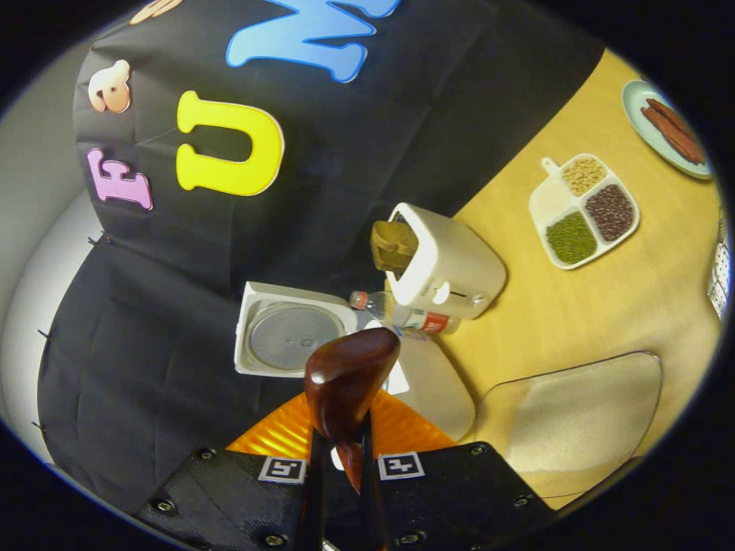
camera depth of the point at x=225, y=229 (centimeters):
70.3
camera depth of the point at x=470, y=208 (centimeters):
55.9
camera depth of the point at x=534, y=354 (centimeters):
31.5
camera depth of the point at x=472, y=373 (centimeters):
42.3
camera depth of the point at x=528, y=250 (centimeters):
37.7
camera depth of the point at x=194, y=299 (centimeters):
96.5
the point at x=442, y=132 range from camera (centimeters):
46.2
